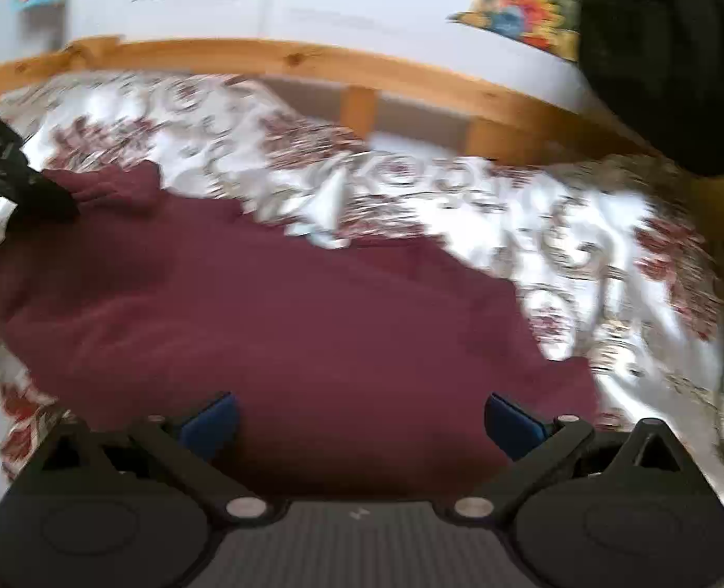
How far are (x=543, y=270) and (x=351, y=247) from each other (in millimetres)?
192

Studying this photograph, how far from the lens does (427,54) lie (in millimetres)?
523

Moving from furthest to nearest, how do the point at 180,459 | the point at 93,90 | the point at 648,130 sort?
the point at 93,90 > the point at 648,130 > the point at 180,459

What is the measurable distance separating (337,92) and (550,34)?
14.31 inches

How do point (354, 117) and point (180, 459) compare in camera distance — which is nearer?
point (180, 459)

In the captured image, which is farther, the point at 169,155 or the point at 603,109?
the point at 603,109

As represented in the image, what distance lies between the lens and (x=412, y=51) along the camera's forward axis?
0.525 m

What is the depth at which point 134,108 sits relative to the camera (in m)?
0.416

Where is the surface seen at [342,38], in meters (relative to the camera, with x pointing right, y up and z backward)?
(-0.031, 0.413, -0.528)

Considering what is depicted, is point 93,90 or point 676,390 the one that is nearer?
point 676,390

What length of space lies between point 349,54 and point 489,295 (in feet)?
1.345

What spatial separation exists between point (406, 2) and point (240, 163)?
14.50 inches

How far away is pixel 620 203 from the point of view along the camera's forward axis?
0.369 m

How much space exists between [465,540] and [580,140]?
0.607 meters

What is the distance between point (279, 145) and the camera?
0.507 meters

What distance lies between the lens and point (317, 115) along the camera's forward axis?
0.555m

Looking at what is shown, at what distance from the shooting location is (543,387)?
244 mm

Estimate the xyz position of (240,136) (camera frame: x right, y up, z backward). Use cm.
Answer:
(-16.8, 21.9, -49.1)

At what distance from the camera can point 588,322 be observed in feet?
1.006

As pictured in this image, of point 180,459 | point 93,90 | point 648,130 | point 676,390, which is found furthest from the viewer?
point 93,90

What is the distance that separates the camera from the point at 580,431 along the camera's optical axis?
79 mm

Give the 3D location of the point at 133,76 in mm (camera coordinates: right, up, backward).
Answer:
(-335, 324, -433)

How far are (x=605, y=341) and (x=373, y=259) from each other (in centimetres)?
21.9
